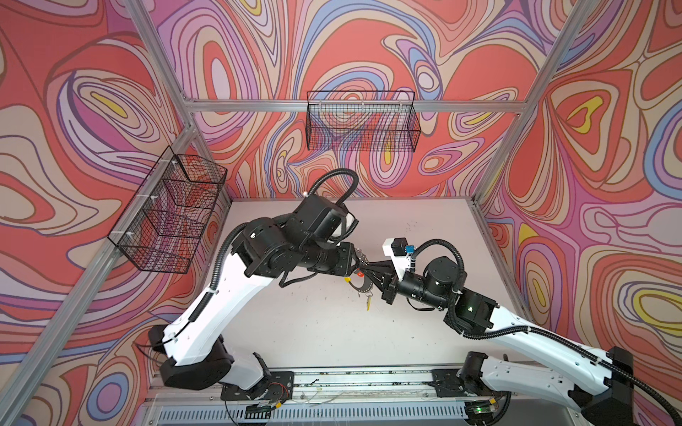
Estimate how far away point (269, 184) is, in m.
1.214
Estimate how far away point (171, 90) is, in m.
0.856
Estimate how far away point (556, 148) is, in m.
0.819
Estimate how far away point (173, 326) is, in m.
0.390
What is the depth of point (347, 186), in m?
1.238
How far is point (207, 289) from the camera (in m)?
0.365
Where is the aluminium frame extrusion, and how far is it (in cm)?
(191, 100), 89.4 cm
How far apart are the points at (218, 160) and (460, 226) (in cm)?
108.3
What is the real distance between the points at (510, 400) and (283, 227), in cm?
79.6
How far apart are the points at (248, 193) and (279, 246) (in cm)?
98.6
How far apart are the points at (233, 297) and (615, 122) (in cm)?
94.4
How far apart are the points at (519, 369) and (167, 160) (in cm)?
109.5
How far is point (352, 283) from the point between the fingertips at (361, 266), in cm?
7.6
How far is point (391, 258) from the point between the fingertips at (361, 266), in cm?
10.9
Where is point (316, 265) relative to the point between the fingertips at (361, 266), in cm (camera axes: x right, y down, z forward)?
-9.2, -2.9, -16.9
